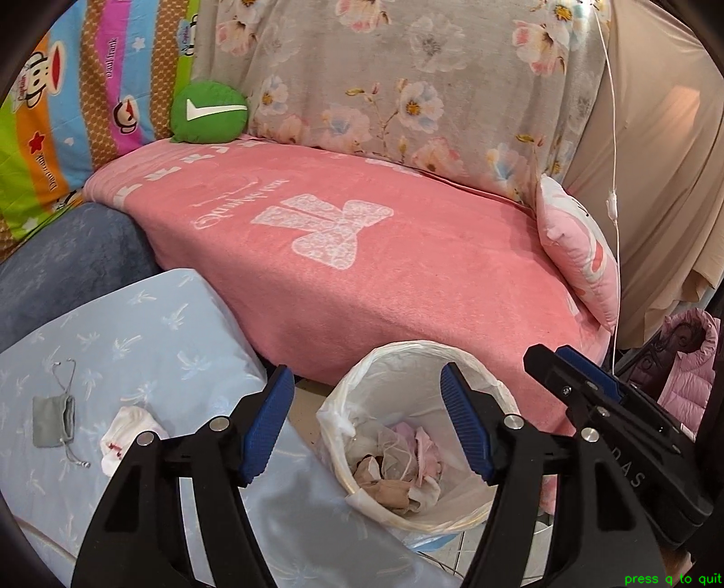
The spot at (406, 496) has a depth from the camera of 0.324 meters.
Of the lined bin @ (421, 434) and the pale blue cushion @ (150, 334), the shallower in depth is the pale blue cushion.
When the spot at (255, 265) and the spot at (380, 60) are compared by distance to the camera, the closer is the spot at (255, 265).
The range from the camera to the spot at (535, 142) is 0.656 meters.
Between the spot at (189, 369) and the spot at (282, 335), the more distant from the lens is the spot at (282, 335).
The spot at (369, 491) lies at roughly 0.317 meters from the camera.
